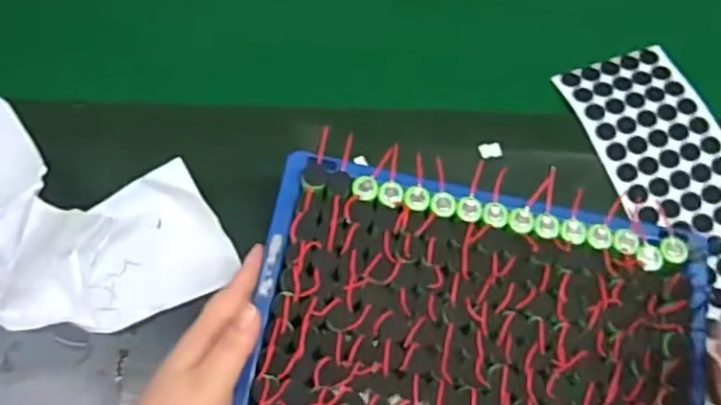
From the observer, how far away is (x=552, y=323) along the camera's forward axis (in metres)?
0.447

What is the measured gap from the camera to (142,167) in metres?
0.525

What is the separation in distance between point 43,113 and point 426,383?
39.3 centimetres

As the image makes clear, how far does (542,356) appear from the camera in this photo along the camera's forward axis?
43.8 centimetres

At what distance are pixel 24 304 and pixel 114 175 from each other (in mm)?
120

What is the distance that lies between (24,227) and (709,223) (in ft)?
1.789

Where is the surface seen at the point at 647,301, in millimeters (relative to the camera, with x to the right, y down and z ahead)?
(188, 65, 451)

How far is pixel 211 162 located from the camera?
1.799ft

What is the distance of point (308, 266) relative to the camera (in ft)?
1.462

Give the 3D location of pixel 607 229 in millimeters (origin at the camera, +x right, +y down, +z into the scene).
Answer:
(170, 19, 472)

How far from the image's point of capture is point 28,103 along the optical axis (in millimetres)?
562

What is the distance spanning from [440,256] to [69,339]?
288 millimetres

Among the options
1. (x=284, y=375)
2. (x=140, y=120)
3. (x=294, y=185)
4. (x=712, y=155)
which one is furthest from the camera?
(x=712, y=155)

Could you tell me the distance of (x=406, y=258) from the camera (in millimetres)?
447

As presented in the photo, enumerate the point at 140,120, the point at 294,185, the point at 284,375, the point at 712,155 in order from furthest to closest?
the point at 712,155
the point at 140,120
the point at 294,185
the point at 284,375

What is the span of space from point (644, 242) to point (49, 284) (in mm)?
434

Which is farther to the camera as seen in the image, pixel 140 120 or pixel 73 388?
pixel 140 120

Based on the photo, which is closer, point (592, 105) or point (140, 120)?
point (140, 120)

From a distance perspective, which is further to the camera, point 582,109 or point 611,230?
point 582,109

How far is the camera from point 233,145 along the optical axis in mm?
560

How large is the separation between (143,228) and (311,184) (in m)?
0.151

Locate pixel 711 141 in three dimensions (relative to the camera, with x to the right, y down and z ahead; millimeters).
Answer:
(302, -53, 595)

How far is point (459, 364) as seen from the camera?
1.435 ft
